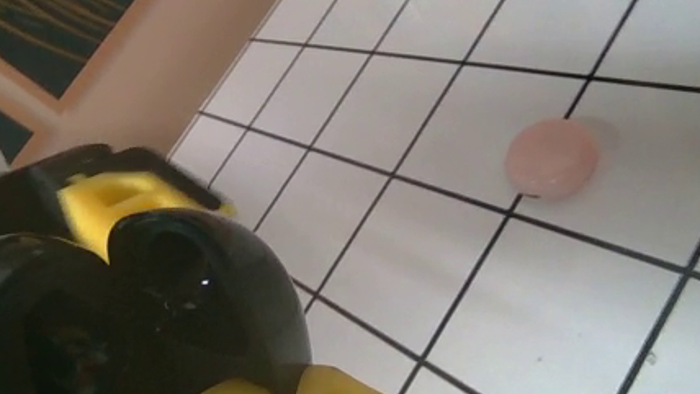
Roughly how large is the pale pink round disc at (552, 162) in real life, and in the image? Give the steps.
Actual span ≈ 5.0 cm
Edge pixels: (549, 201), (557, 118)
Apparent span = √((557 - 549)² + (201 - 118)²) = 83 px
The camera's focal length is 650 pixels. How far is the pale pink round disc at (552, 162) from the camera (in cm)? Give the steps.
Depth = focal length × actual span / apparent span = 650 × 5.0 / 83 = 39.2 cm
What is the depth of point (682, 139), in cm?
33.4
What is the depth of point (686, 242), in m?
0.31
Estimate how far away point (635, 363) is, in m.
0.29
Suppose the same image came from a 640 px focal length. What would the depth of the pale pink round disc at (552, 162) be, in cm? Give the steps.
Depth = focal length × actual span / apparent span = 640 × 5.0 / 83 = 38.6 cm
